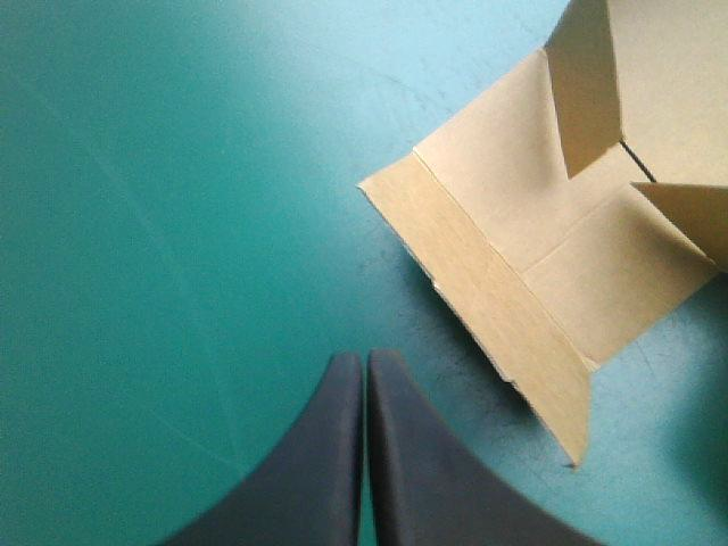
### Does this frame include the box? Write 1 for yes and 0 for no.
1

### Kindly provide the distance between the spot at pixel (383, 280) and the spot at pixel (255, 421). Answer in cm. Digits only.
12.7

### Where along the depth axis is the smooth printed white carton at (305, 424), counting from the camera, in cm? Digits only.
Not found.

